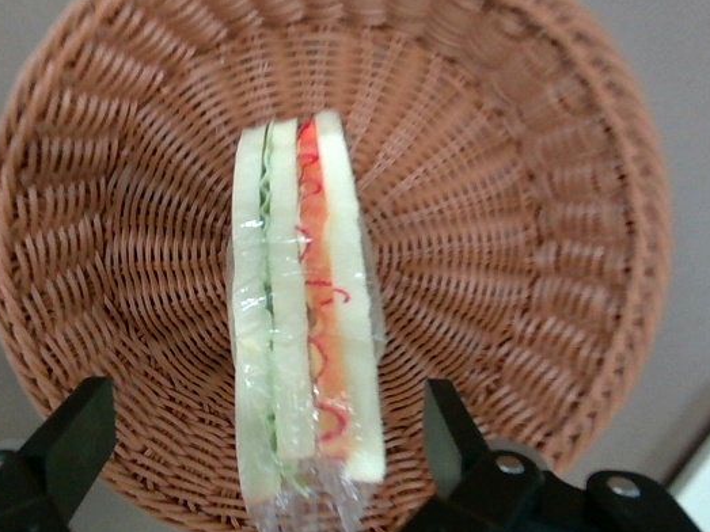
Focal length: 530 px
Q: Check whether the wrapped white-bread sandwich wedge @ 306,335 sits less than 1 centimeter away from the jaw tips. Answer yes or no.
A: no
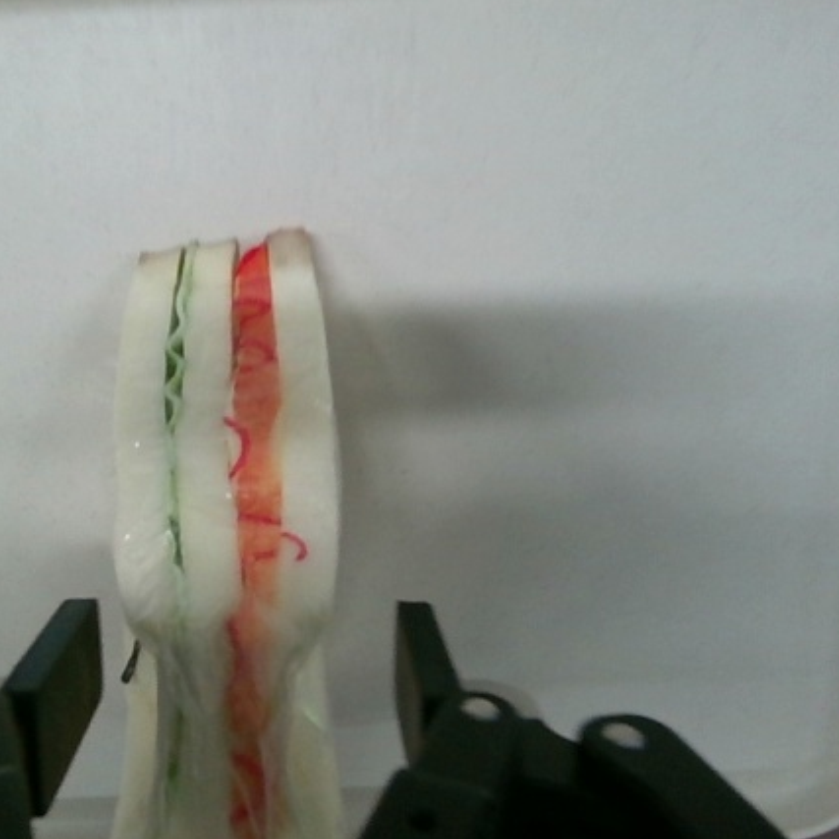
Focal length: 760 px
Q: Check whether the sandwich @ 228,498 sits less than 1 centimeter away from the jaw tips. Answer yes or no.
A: no
